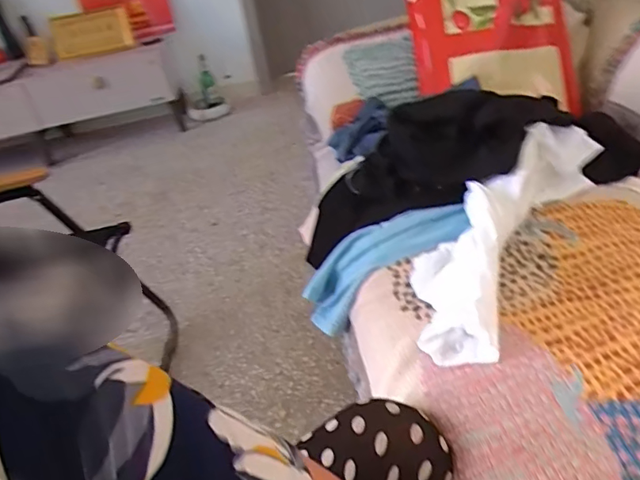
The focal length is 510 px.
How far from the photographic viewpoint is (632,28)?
96.7 cm

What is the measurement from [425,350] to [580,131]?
1.508 feet

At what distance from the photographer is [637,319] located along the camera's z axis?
58.3 centimetres

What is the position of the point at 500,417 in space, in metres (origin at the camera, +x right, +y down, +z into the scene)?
(0.177, 0.175, 0.500)

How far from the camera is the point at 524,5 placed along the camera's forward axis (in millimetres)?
977

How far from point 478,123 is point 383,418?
0.473 m

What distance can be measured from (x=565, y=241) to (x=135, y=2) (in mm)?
1993

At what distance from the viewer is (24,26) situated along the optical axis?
2200 millimetres

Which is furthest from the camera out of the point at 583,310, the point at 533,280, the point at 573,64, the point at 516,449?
the point at 573,64

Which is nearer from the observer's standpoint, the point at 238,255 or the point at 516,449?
the point at 516,449

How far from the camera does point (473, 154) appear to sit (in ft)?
2.532

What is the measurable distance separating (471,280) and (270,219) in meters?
1.210

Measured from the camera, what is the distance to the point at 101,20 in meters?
1.998

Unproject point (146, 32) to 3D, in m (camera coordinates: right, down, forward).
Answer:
(-0.770, -0.925, 2.263)

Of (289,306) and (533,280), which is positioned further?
(289,306)

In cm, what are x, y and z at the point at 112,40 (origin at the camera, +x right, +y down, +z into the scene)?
(-87.1, -84.1, 213.9)

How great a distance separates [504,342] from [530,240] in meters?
0.212

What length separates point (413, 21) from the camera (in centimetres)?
101.1

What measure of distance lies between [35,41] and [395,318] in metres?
2.197

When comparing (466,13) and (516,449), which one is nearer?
(516,449)

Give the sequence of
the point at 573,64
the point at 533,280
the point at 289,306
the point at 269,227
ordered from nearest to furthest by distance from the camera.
the point at 533,280 → the point at 573,64 → the point at 289,306 → the point at 269,227

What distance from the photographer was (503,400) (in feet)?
1.700

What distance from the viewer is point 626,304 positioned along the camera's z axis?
0.607 meters
